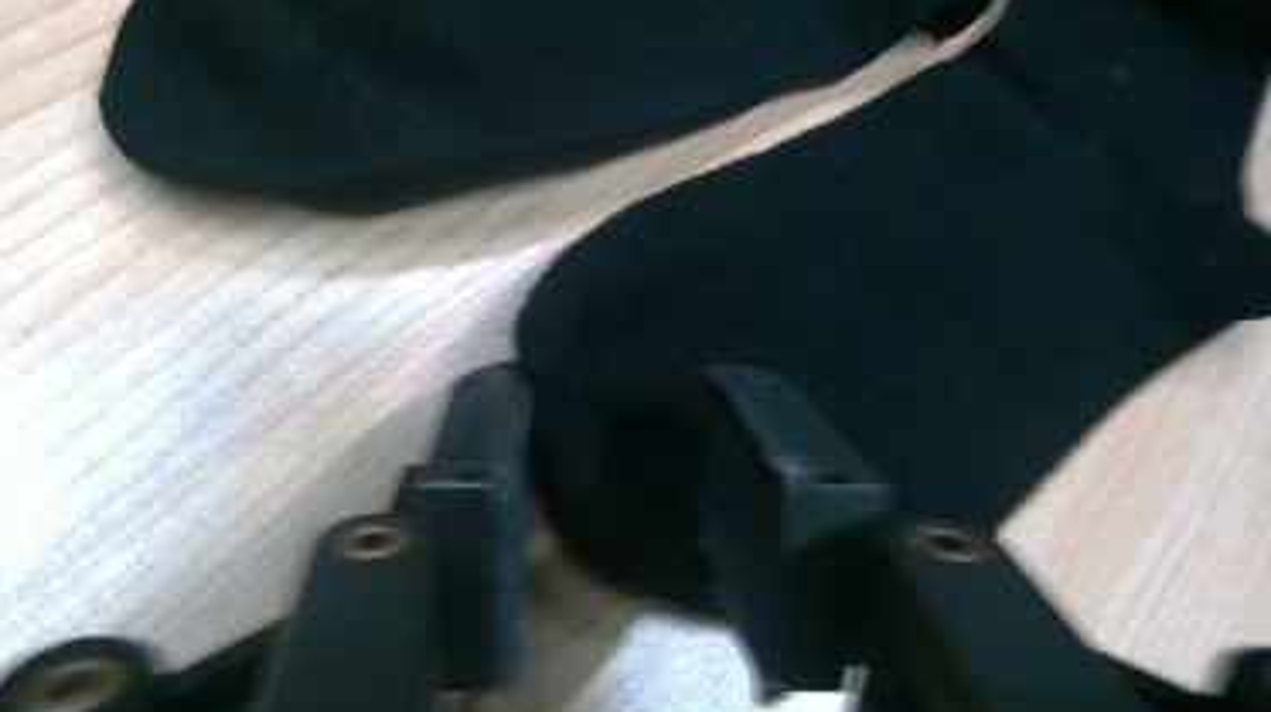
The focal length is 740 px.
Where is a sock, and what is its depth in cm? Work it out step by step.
Location: (983, 250)
Opposite edges: (826, 130), (1025, 494)
Span in the image = √((1025 - 826)² + (494 - 130)²) = 415 px
Real span ≈ 8.2 cm
Depth = focal length × real span / span in the image = 740 × 8.2 / 415 = 14.6 cm
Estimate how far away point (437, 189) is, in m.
0.128
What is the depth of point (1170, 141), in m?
0.176
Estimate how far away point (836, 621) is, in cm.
7.5
